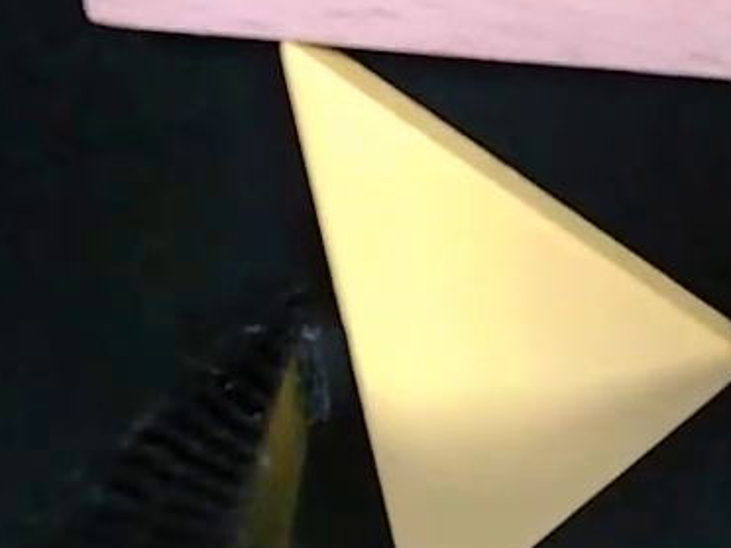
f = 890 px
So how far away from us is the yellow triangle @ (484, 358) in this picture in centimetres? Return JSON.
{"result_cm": 11.6}
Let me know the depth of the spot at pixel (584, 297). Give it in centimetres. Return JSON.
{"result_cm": 11.1}
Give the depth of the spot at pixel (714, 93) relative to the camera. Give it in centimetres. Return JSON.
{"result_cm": 10.4}
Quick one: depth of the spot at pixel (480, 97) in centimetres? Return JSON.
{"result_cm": 10.4}
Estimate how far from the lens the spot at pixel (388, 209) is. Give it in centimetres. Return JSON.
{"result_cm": 10.6}
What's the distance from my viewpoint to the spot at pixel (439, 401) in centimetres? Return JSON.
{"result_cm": 11.9}
